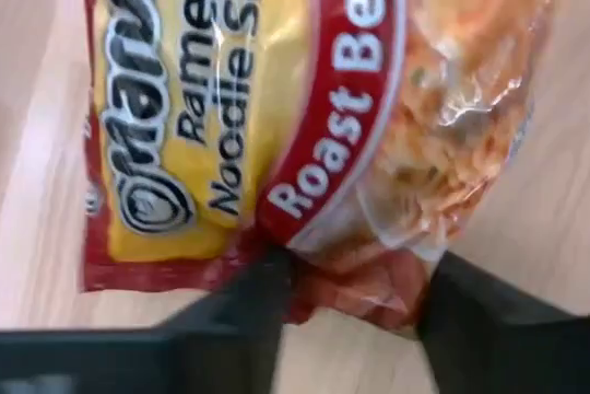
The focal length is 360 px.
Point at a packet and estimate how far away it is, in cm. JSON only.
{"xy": [306, 124], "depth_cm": 6.6}
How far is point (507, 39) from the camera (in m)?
0.063
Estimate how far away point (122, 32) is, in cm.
6.5
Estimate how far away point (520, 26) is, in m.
0.063
